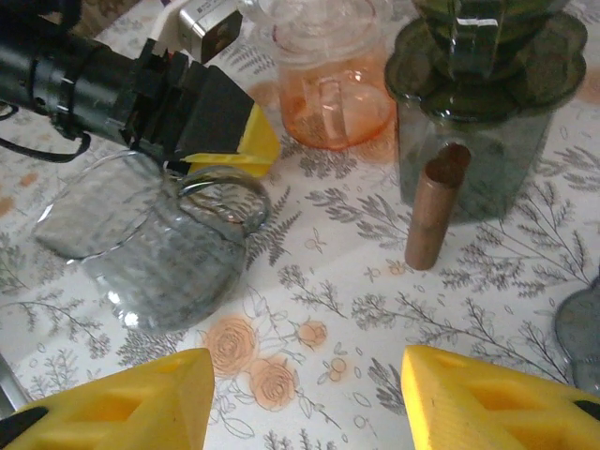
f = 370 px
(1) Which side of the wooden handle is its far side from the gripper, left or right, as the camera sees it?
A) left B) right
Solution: B
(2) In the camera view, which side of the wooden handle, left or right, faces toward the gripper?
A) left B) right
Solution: A
